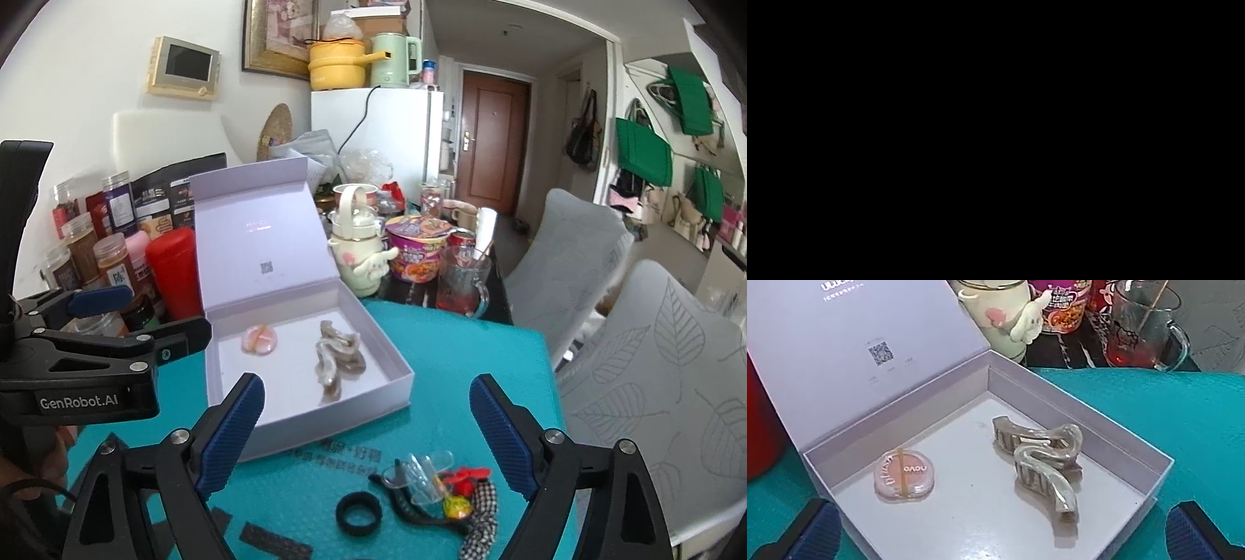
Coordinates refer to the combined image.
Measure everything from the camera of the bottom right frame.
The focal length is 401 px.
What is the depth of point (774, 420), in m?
0.343
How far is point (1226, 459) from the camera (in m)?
0.370
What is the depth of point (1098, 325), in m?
0.599
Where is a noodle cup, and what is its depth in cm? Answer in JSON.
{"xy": [1063, 283], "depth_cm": 51.0}
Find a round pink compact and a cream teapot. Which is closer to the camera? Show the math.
Round pink compact: at (903, 467), depth: about 34.5 cm
Cream teapot: at (996, 290), depth: about 41.6 cm
Compare the depths: 34.5 < 41.6
Answer: round pink compact
